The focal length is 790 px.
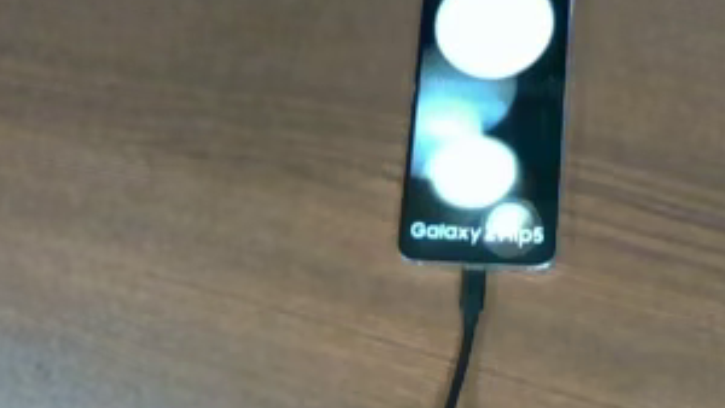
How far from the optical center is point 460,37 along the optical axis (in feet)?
1.250

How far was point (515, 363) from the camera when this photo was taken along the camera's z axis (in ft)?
1.085

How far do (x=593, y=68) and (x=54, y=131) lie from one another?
0.272 m

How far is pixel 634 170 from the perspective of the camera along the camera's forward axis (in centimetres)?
34.6

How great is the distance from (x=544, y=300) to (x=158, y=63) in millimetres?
232

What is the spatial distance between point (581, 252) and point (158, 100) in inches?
8.87

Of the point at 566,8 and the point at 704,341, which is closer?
the point at 704,341

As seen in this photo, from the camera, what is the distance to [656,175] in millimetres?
343

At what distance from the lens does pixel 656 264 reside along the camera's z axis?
0.330 m

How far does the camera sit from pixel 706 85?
0.351 metres

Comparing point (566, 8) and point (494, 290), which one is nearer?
point (494, 290)

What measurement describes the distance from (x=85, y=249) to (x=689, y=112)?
294mm

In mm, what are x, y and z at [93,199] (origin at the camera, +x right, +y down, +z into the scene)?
(-132, -1, 407)

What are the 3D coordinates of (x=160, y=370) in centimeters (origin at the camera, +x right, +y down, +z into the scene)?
(-9.2, 7.8, 36.9)

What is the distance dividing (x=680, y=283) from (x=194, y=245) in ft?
0.738

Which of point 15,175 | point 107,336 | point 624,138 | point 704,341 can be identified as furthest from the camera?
point 15,175

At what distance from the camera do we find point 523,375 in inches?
12.92

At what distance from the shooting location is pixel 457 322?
343 millimetres

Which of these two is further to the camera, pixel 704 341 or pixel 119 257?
pixel 119 257

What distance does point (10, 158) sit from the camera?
42.6 centimetres

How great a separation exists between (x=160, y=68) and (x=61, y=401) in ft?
0.565

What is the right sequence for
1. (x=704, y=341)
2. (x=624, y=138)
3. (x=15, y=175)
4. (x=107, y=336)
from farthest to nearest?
(x=15, y=175) > (x=107, y=336) > (x=624, y=138) > (x=704, y=341)

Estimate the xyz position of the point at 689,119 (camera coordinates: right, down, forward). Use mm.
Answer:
(149, -39, 348)
